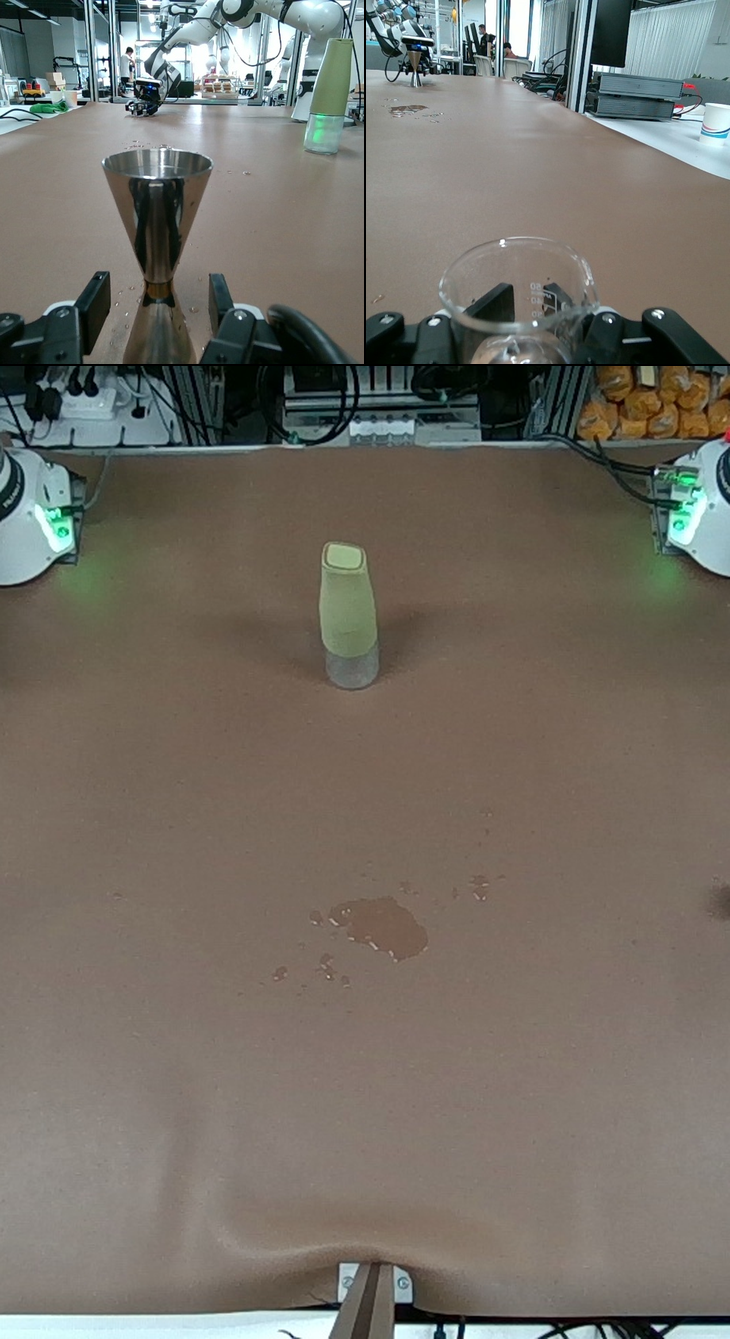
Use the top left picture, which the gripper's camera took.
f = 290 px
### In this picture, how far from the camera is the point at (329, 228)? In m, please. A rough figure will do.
0.32

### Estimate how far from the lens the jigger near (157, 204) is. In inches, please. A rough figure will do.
4

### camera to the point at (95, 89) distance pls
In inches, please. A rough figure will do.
67

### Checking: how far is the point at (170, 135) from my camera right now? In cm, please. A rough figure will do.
82

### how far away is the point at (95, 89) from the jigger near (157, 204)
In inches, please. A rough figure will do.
69

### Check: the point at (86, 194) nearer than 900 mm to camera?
Yes

